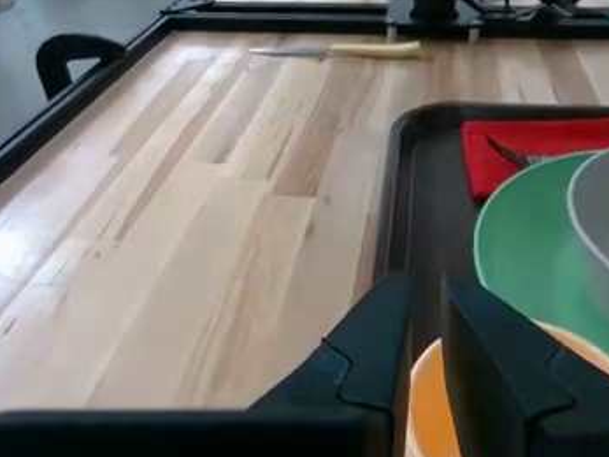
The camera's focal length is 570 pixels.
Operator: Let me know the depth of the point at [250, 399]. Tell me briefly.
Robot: Approximately 32.6cm.
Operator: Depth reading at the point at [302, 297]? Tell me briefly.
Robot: About 38.4cm.
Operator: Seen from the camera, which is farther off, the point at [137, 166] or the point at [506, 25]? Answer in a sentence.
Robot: The farther one is the point at [506, 25].
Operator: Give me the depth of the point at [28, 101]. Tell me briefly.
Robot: 272.0cm or so.
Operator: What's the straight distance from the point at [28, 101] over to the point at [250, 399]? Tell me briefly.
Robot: About 276.4cm, straight-line.
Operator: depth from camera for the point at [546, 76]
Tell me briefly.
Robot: Close to 62.1cm.
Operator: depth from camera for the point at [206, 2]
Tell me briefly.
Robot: Roughly 86.5cm.
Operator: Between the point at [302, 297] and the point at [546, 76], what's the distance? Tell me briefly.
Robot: Straight line: 42.8cm.
